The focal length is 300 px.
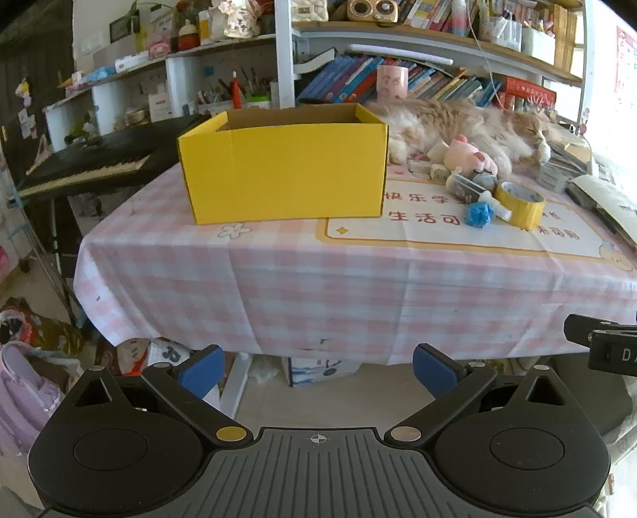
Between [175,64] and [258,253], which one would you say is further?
[175,64]

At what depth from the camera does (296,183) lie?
32.8 cm

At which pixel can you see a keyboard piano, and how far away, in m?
(99,159), 0.676 m

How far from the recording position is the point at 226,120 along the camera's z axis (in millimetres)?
442

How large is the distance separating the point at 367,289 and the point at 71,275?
1340mm

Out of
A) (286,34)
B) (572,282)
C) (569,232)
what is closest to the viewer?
(572,282)

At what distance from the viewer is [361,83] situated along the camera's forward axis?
2.402 ft

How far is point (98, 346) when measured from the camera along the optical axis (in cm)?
93.9

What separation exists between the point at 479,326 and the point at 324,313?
204 mm

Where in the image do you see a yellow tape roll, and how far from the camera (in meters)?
[519, 203], 0.337 meters

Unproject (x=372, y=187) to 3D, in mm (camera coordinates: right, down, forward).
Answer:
(61, -102, 336)

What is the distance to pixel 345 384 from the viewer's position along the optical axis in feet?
3.179

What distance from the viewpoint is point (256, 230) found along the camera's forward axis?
0.340m

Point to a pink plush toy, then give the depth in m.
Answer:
[467,156], 0.411 m

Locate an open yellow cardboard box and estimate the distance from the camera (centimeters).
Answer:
(284, 175), 32.0 centimeters

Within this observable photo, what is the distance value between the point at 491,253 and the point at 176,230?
0.387 m

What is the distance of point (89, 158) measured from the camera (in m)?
0.699

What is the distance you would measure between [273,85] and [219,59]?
373 millimetres

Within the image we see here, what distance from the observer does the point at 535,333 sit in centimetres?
34.4

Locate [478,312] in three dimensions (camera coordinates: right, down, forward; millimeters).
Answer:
(195, 46, 328)
